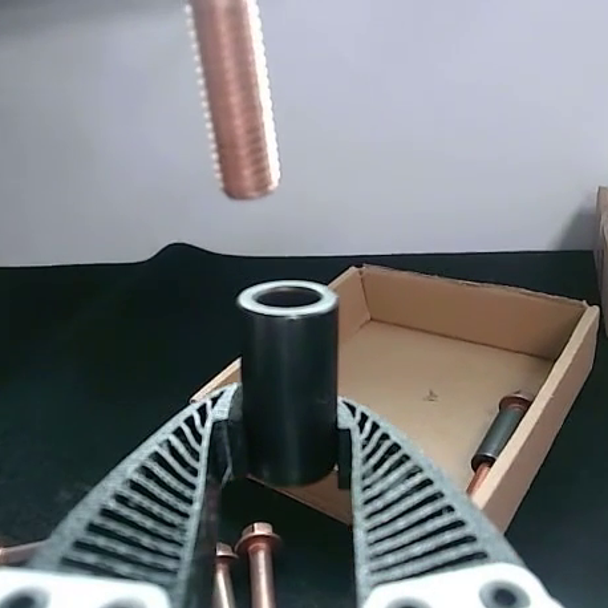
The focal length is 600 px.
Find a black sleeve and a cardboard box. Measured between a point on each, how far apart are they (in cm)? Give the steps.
Black sleeve: at (287, 385), depth ≈ 11.7 cm
Cardboard box: at (467, 345), depth ≈ 37.0 cm
Difference in the image plane ≈ 10.6 cm
Depth difference = 37.0 - 11.7 = 25.3 cm
Total distance = √(difference in the image plane² + depth difference²) = √(10.6² + 25.3²) = 27.4 cm
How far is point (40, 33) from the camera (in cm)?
49.1
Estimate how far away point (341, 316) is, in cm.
39.4
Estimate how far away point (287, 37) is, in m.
0.437
